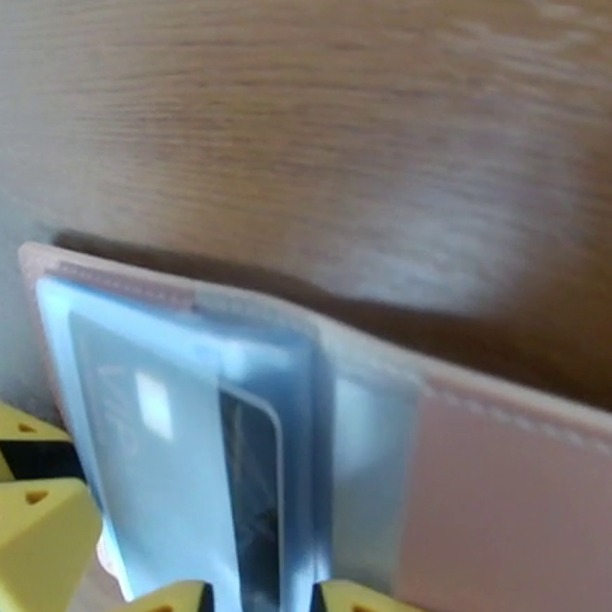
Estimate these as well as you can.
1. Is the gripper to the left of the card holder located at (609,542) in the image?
yes
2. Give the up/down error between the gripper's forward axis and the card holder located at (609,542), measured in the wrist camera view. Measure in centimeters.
up 3.1 cm
